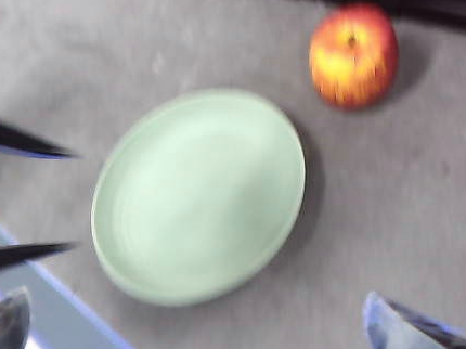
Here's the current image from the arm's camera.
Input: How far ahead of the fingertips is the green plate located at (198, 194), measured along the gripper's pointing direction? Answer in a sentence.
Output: The fingertips would draw level with the green plate located at (198, 194) after a forward move of 12.1 inches.
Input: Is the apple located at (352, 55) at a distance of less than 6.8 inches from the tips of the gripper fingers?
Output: no
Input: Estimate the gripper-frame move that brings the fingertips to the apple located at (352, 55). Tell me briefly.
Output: Move 4.5 inches right, 1.9 inches up and 10.7 inches forward.
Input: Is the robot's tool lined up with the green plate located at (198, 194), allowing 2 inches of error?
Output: no
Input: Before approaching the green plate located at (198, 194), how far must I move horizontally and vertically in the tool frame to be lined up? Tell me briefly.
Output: Move the gripper 0.1 inches left and 2.9 inches down.
